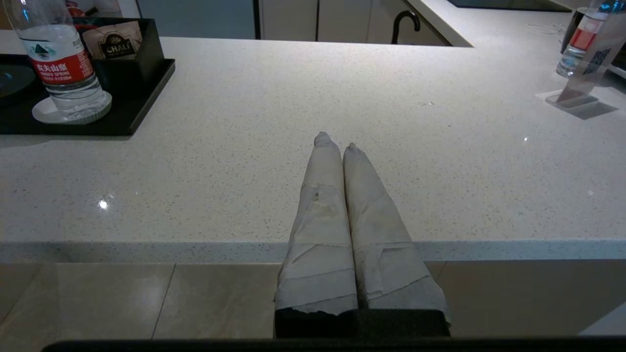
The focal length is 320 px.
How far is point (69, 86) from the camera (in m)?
0.424
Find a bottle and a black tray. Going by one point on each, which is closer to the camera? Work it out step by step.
Bottle: at (40, 18), depth ≈ 37.7 cm
Black tray: at (118, 123), depth ≈ 46.4 cm
Depths: 37.7 < 46.4
Closer: bottle
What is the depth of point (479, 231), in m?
0.355
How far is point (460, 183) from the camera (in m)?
0.411
